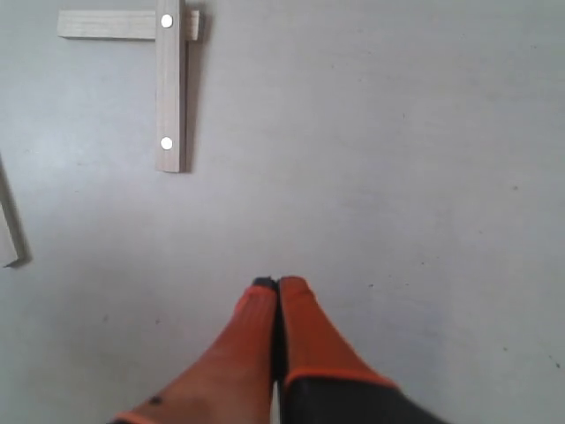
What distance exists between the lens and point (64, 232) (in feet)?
1.01

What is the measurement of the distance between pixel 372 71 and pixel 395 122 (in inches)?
1.25

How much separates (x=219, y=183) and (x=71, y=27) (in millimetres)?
150

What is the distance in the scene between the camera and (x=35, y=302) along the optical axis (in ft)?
1.03

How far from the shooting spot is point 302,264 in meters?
0.25

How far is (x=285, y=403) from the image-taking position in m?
0.09

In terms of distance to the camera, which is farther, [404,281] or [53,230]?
[53,230]

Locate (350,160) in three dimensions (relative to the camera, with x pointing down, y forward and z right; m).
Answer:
(-0.019, 0.244, 0.039)

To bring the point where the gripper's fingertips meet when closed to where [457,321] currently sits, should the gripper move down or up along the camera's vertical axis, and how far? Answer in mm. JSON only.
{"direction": "down", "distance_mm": 34}

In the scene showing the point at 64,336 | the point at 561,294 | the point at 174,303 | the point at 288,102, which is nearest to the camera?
the point at 561,294

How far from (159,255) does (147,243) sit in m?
0.01

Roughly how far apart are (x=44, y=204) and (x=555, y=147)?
0.32m

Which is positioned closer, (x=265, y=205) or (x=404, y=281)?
(x=404, y=281)

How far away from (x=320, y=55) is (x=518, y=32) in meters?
0.10

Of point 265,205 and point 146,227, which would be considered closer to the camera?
point 265,205

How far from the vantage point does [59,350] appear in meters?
0.31

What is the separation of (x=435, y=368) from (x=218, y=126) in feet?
0.60

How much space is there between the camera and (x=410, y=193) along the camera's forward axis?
23.3cm

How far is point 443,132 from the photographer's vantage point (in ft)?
0.75

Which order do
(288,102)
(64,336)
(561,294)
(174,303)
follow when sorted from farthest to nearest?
(64,336)
(174,303)
(288,102)
(561,294)

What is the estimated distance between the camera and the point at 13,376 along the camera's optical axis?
1.048ft

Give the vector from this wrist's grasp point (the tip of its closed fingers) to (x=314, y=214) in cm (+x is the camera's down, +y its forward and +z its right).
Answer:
(-2.0, 13.0, 2.0)

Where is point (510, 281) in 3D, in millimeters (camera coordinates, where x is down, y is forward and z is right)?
(43, 218, 114)

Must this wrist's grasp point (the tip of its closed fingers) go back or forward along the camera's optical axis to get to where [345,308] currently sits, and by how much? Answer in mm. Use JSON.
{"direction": "forward", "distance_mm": 123}

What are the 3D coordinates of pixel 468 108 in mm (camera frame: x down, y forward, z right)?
(-44, 225, 96)

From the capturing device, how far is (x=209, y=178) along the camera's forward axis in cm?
27.2

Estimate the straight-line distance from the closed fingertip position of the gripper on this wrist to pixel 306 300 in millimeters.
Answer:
21
